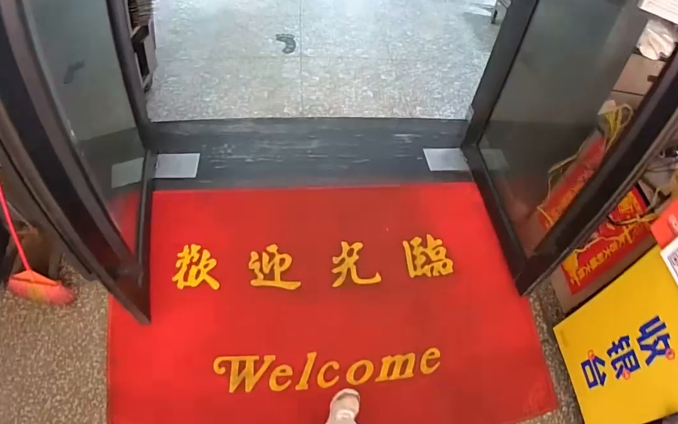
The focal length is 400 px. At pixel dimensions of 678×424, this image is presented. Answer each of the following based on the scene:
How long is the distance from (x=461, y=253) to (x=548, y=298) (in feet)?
1.620

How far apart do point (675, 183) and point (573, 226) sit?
0.458 metres

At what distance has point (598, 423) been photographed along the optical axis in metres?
1.119

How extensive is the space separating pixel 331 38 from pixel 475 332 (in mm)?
2300

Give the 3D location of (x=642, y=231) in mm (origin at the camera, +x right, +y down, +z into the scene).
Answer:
(1102, 99, 1143)

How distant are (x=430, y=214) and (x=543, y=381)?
0.964 meters

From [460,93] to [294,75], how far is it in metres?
1.112

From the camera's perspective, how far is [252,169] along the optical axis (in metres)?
1.915

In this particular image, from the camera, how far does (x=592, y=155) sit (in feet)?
4.333

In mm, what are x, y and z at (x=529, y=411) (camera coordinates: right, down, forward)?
(752, 848, 1356)

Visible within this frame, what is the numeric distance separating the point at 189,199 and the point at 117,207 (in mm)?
373

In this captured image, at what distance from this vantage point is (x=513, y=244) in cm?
170.0

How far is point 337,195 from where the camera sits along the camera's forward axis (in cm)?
191.1

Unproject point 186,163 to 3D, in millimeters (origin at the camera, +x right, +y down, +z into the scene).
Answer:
(-770, -228, 1882)

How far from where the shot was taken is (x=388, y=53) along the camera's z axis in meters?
2.746

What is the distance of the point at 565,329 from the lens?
1407 millimetres

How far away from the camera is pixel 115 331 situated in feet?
4.493

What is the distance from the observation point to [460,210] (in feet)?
6.256
